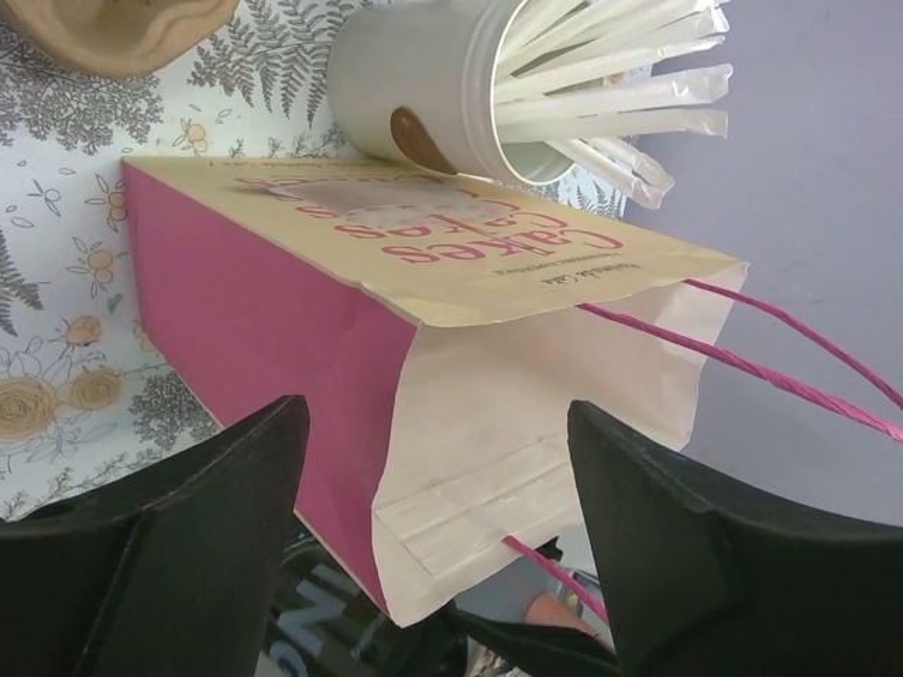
The approach depth from the fingertips to the paper bag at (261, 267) is about 6.8 centimetres.
Compared with the jaws, the paper bag is off to the left.
